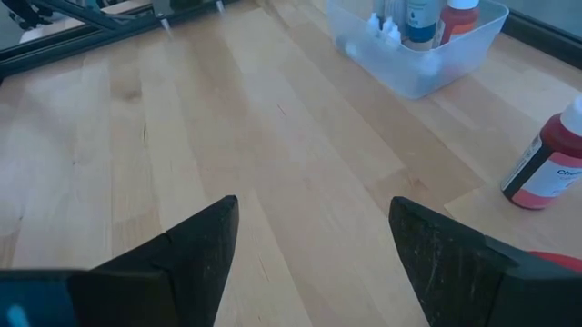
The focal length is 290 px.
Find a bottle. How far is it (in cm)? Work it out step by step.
Location: (459, 14)
Opposite edges: (440, 19), (473, 28)
Span in the image = √((473 − 440)² + (28 − 19)²) = 34 px
Physical span ≈ 3.5 cm
Depth = focal length × physical span ÷ span in the image = 290 × 3.5 ÷ 34 = 29.9 cm
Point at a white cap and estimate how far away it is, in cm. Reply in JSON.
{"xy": [570, 117], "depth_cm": 17.9}
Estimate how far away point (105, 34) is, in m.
0.52
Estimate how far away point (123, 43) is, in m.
0.53
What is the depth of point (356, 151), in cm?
29.9
